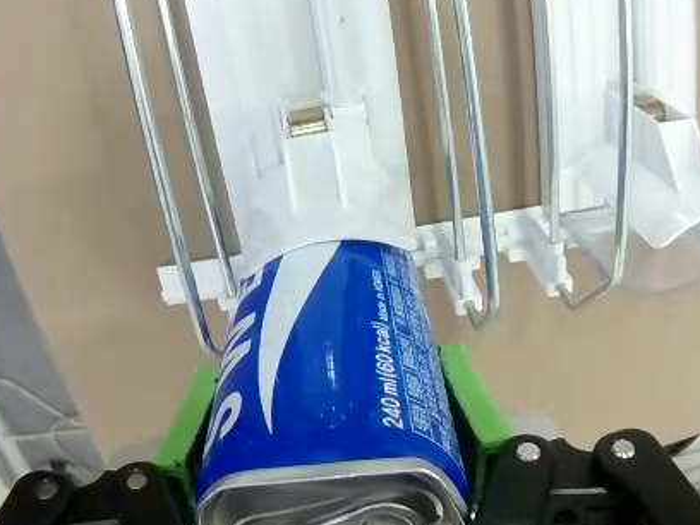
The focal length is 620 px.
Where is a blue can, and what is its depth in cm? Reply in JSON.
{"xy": [333, 412], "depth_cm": 10.1}
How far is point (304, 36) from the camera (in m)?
0.20
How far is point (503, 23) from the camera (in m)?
0.20
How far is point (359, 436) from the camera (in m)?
0.10
